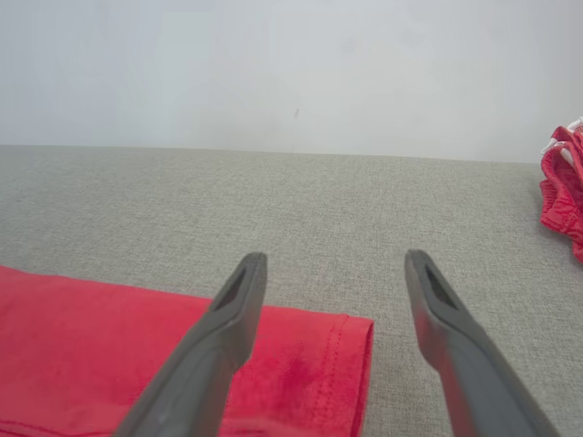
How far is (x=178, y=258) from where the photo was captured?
252 millimetres

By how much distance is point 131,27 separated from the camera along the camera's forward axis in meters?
0.540

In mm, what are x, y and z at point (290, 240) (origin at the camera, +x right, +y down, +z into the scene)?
(0, 16, 255)

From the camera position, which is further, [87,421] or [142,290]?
[142,290]

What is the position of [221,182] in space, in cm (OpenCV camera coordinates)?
(-6.4, -3.4, 34.6)

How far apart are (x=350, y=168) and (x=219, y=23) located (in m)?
0.300

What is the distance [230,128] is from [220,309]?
532 mm

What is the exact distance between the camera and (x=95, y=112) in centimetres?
63.9

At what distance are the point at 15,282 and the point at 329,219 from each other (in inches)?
7.77

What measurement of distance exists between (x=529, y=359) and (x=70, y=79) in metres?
0.716

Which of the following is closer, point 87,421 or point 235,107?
point 87,421

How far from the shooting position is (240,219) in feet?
0.929

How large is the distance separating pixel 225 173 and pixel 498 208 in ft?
0.838

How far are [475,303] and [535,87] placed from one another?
391 mm

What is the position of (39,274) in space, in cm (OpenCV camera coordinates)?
(-15.2, 3.4, 23.6)

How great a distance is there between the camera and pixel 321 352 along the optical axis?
162mm

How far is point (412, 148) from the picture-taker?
52.1 cm

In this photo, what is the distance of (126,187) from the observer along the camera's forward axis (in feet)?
1.148

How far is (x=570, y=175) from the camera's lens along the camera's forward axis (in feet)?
0.788

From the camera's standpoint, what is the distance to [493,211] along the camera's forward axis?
0.267 m

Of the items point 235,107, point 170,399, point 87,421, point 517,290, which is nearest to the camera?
point 170,399

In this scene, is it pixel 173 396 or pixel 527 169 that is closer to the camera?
pixel 173 396

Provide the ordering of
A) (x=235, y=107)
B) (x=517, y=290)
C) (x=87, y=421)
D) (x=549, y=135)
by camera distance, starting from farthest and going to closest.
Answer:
(x=235, y=107)
(x=549, y=135)
(x=517, y=290)
(x=87, y=421)
